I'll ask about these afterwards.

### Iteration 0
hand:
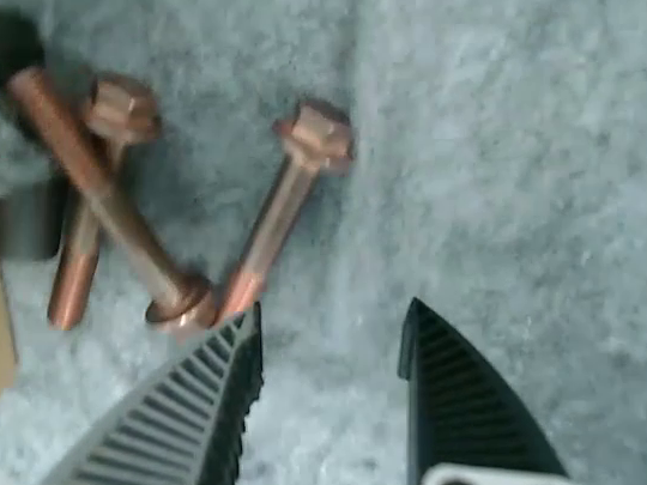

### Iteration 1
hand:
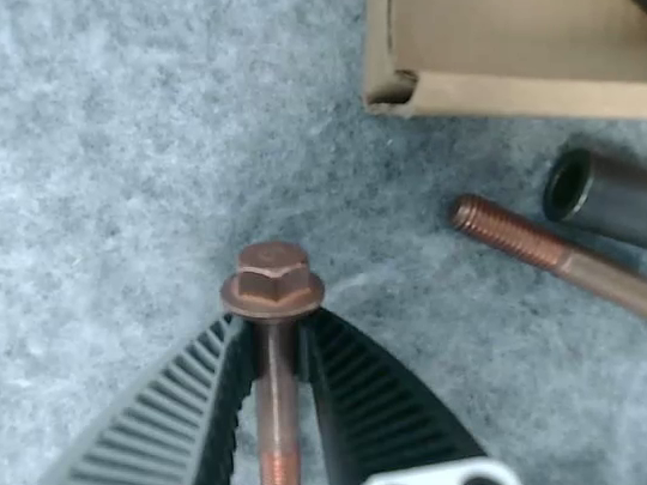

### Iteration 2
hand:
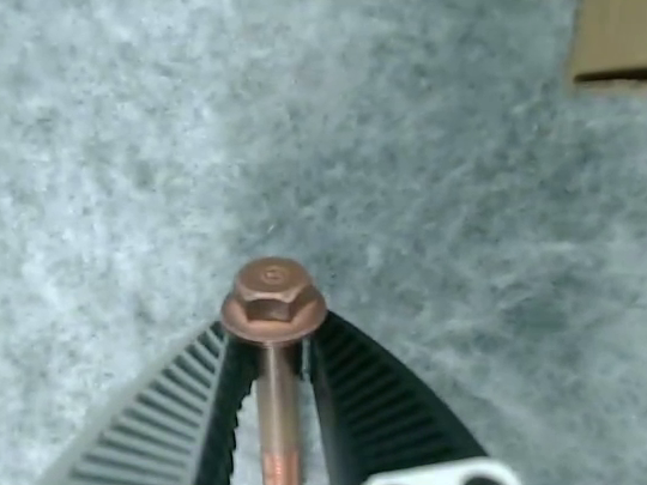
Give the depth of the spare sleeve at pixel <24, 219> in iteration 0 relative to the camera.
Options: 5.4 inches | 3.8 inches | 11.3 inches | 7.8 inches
5.4 inches

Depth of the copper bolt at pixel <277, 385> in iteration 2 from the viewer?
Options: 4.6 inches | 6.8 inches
4.6 inches

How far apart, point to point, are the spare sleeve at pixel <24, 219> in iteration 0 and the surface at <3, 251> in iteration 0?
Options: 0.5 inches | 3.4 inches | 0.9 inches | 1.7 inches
0.5 inches

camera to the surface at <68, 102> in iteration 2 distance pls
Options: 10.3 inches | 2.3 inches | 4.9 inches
4.9 inches

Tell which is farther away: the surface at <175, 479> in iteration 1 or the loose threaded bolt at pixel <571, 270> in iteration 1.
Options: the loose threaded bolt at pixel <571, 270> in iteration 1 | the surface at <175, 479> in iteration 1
the loose threaded bolt at pixel <571, 270> in iteration 1

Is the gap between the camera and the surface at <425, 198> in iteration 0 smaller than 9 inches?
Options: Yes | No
Yes

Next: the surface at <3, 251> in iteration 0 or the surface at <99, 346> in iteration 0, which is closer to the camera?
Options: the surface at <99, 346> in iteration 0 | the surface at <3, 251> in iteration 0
the surface at <3, 251> in iteration 0

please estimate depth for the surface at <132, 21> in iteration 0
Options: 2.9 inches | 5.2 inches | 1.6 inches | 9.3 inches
5.2 inches

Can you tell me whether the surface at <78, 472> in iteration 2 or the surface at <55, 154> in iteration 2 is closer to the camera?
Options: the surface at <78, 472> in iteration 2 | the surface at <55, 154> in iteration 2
the surface at <78, 472> in iteration 2

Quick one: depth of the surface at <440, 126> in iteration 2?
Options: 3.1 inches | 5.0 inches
5.0 inches

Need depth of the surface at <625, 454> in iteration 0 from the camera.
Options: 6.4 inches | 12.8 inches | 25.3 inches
6.4 inches

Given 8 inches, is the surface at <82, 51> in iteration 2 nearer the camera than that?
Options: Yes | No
Yes

